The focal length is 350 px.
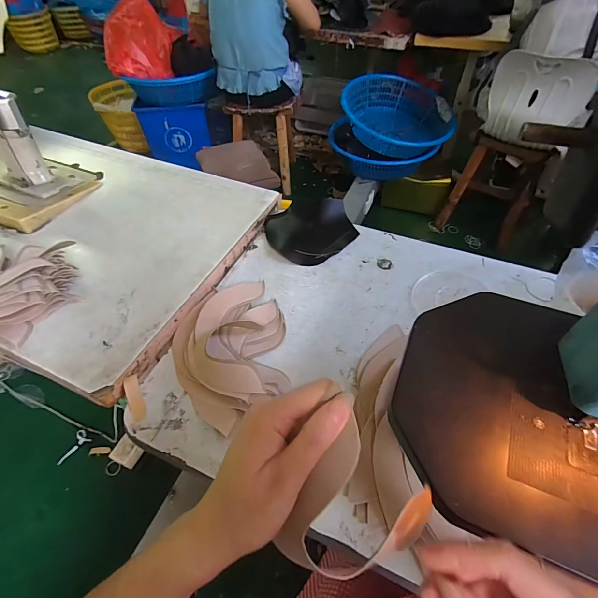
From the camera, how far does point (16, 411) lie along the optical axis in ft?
4.035

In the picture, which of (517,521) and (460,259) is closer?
(517,521)

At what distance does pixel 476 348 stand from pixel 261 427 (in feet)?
0.791

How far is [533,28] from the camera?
1.251 meters

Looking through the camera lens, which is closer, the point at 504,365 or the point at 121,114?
the point at 504,365

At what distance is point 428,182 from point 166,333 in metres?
1.753

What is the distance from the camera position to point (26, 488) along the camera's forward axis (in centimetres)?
110.9

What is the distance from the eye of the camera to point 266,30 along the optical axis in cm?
147.4

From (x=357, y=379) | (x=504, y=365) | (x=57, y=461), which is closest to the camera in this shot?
(x=504, y=365)

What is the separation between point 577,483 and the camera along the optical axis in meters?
0.259

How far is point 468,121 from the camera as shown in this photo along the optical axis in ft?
5.643

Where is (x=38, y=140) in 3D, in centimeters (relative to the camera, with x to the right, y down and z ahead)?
(-66.1, -40.1, 88.5)

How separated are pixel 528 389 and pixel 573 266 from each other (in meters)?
0.277

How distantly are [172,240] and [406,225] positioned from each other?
1675 millimetres

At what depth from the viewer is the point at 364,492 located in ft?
1.356

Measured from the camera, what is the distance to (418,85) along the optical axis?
5.795 ft

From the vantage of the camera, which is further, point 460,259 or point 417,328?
point 460,259

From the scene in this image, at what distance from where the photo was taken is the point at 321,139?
7.924ft

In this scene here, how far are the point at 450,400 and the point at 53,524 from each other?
135.1cm

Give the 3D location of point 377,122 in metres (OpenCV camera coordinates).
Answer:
(0.403, -0.902, 1.772)

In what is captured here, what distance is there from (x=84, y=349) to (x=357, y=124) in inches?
59.44

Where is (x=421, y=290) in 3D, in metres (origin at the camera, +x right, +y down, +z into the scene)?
(0.217, -0.014, 0.614)

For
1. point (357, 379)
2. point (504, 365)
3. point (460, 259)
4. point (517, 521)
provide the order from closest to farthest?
point (517, 521), point (504, 365), point (357, 379), point (460, 259)
